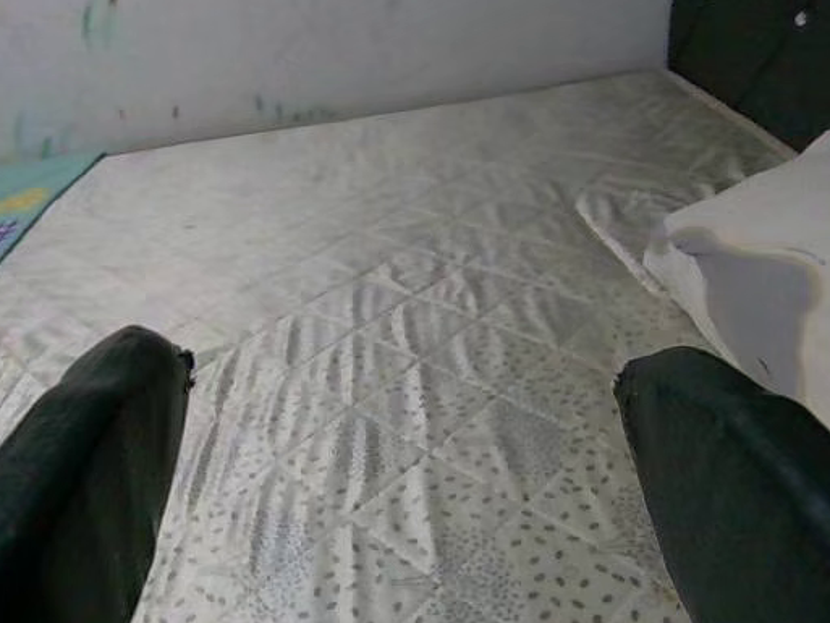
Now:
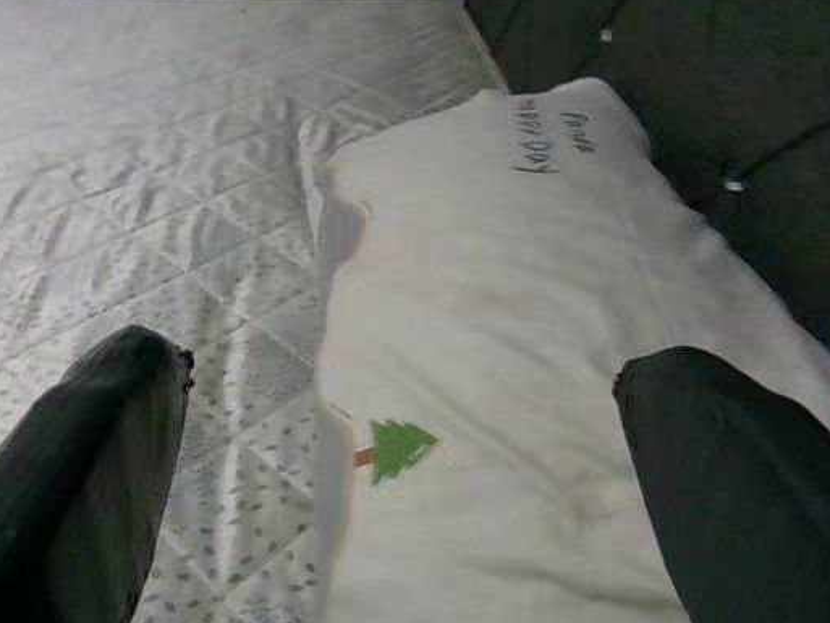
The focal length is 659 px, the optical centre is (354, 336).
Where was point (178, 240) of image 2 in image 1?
[531, 320]
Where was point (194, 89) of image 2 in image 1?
[458, 186]
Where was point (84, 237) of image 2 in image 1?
[439, 327]
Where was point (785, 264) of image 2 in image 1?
out of view
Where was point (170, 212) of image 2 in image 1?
[506, 296]
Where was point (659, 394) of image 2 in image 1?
on the gripper
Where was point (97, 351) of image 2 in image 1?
on the gripper
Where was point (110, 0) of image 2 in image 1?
[334, 126]
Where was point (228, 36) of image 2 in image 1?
[460, 137]
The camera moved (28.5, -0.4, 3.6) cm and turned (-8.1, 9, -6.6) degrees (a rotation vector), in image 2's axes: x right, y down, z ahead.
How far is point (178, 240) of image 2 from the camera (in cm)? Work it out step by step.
In image 1: (531, 320)
Lens distortion: small
Corrected for the turn = (531, 320) rotated by (8.1, -9, 6.6) degrees = (431, 242)
Shift in x = 431 − 178 = 253 px
Pixels from centre = 431 − 354 = 77 px
Depth = (focal length × move right − pixels from centre × move ahead) / shift = (659 × 28.5 − 77 × 3.6) / 253 = (18781.5 − 277.2) / 253 = 18504.3 / 253 = 73.1 cm
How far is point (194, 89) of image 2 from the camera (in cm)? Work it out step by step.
In image 1: (458, 186)
Lens distortion: small
Corrected for the turn = (458, 186) rotated by (8.1, -9, 6.6) degrees = (378, 95)
Shift in x = 378 − 194 = 184 px
Pixels from centre = 378 − 354 = 24 px
Depth = (focal length × move right − pixels from centre × move ahead) / shift = (659 × 28.5 − 24 × 3.6) / 184 = (18781.5 − 86.4) / 184 = 18695.1 / 184 = 101.6 cm
